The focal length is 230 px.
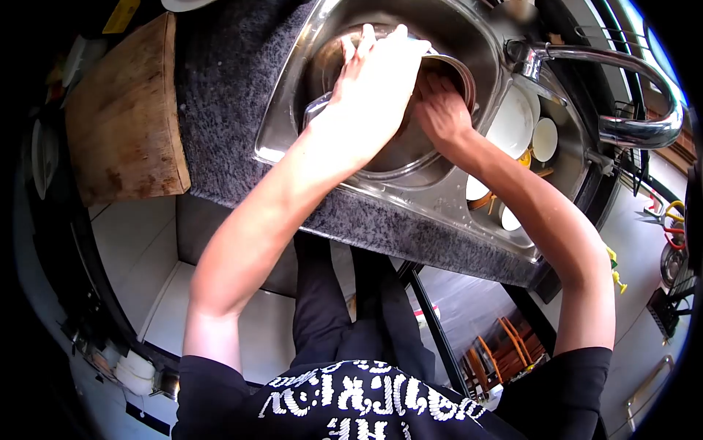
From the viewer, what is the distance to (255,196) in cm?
17.4

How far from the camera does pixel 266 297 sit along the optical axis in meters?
1.352

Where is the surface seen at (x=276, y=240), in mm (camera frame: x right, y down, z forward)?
(-71, 18, 184)

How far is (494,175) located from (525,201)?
49 mm

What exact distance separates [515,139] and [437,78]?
13.88 inches

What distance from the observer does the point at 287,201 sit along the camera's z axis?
16.9 cm

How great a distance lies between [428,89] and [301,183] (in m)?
0.267

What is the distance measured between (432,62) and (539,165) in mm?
500

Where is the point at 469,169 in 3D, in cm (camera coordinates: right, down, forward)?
(13.9, -6.2, 25.8)

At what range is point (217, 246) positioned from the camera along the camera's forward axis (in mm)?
172

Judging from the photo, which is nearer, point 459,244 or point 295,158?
point 295,158

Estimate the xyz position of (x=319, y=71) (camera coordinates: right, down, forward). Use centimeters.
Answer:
(-5.7, -20.5, 26.2)

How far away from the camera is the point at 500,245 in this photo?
47.4 cm

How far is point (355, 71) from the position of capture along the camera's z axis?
0.162m

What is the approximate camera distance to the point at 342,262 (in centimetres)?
137.8

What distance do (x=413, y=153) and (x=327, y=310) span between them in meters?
0.436

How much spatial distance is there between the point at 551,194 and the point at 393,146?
0.293m

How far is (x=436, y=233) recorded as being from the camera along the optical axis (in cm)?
39.8

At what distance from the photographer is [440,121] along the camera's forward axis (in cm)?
28.4
